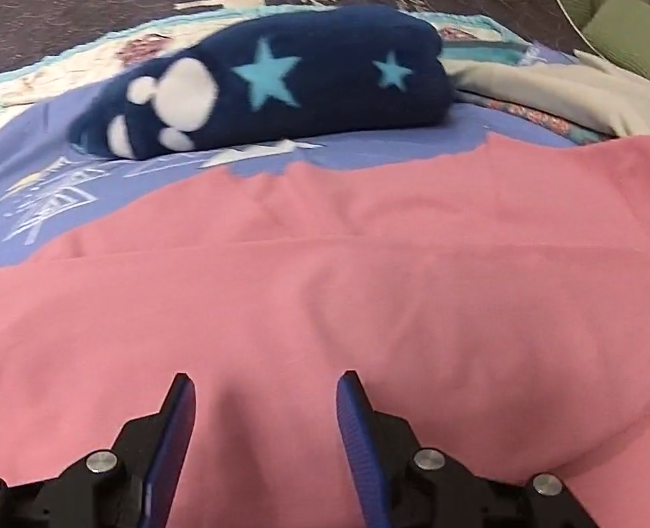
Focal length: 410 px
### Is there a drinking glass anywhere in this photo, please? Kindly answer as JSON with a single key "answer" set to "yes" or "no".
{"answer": "no"}

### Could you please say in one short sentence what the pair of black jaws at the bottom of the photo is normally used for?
They are normally used for gripping and picking up objects.

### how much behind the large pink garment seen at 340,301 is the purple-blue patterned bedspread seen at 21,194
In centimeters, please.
14.8

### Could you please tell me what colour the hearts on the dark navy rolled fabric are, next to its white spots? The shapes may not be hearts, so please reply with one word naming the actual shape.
Stars

